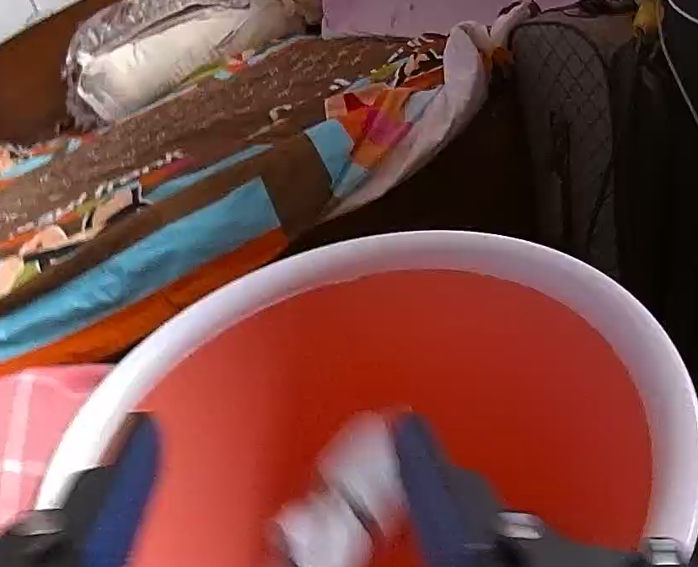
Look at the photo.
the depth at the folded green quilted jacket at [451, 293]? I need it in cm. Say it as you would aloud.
Not in the image.

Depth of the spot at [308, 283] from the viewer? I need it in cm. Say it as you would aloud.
Thirty centimetres.

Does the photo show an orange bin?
Yep.

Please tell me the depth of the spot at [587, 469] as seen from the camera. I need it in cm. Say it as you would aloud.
Twenty-one centimetres.

